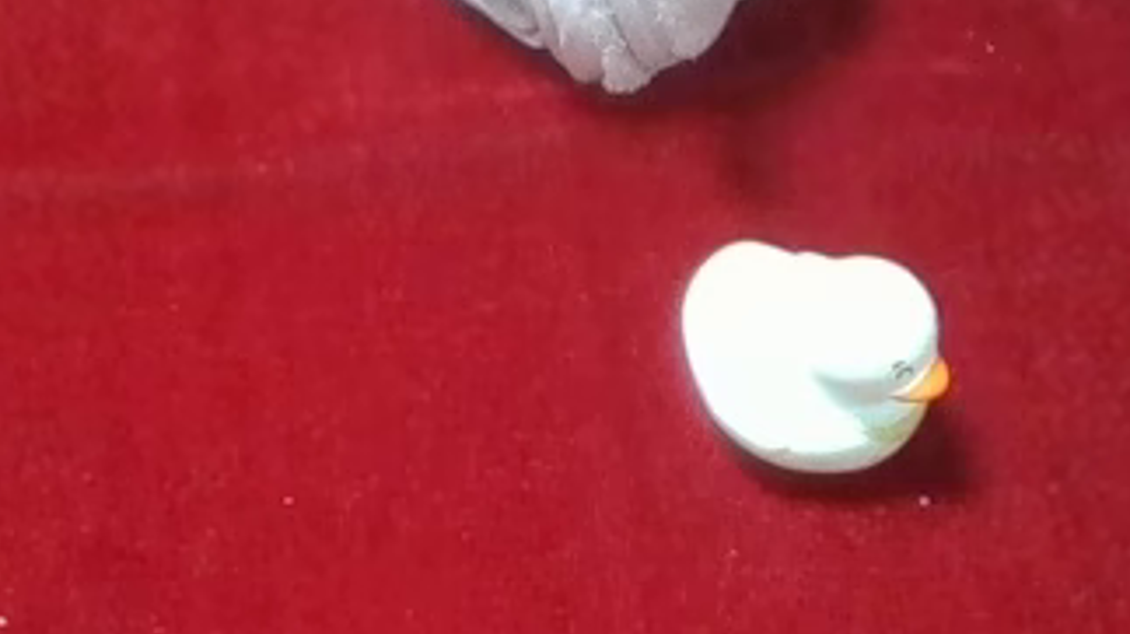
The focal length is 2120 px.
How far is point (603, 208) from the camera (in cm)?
45.6
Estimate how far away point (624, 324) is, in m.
0.441
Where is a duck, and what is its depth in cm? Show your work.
Position in the image: (813, 348)
Edge pixels: (687, 357), (942, 357)
Size in the image = 942 − 687 = 255 px
Real size ≈ 4.8 cm
Depth = focal length × real size / size in the image = 2120 × 4.8 / 255 = 39.9 cm
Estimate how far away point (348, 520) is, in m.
0.418
